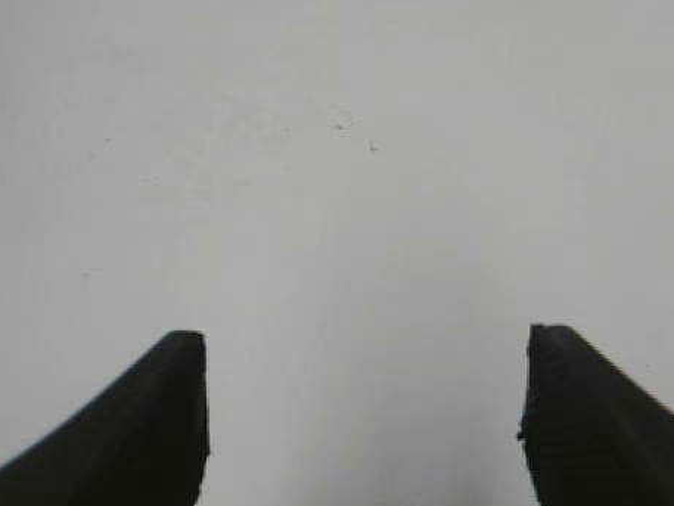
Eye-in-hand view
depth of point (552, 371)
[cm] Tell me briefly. Looking through the camera, point (552, 371) is about 10.4 centimeters away.
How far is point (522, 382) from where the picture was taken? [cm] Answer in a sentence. From where the picture was taken, point (522, 382) is about 37.1 centimeters away.
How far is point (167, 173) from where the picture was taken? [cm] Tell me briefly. The range from the camera to point (167, 173) is 44.4 centimeters.
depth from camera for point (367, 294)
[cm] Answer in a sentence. The distance from the camera to point (367, 294) comes out to 39.9 centimeters.
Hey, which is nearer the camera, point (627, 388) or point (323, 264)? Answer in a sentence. Looking at point (627, 388) and point (323, 264), what sits nearer the lens is point (627, 388).
